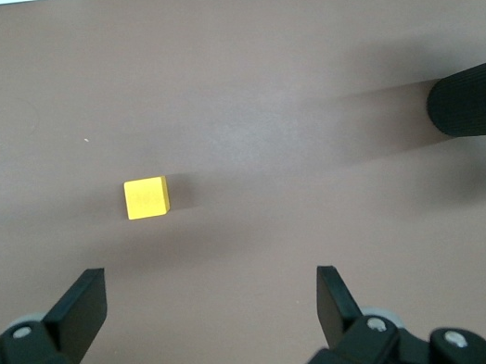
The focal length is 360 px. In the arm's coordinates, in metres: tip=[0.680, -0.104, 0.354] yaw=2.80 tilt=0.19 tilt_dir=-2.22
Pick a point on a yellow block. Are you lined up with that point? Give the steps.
Yellow block: pixel (147, 196)
Going straight down, the gripper lands at: (211, 200)
Offset right in the image ≈ -0.084 m
Offset up in the image ≈ 0.010 m
Image right, in the arm's axes = (cos(yaw), sin(yaw)) = (cos(2.80), sin(2.80)) = (-0.942, 0.335)
Image up, in the arm's axes = (-sin(yaw), cos(yaw)) = (-0.335, -0.942)
Move = offset right × image right + offset up × image up = -0.084 × (-0.942, 0.335) + 0.010 × (-0.335, -0.942) = (0.076, -0.038) m
Goal = tip + move = (0.680, -0.104) + (0.076, -0.038) = (0.756, -0.142) m
Distance to move = √(0.076² + (-0.038)²) = 0.085 m
Lined up (within 0.02 m)? 0.085 ≥ 0.02, so no
